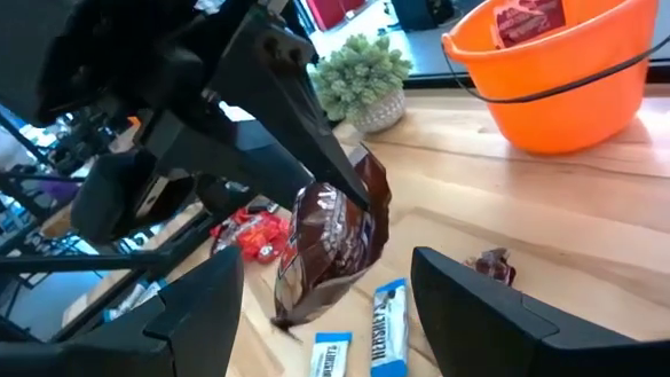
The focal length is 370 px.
The distance from the gripper fingertips to the dark brown candy bar at pixel (338, 240) is what?
(A) 11 mm
(B) 21 mm
(C) 40 mm
Answer: (A) 11 mm
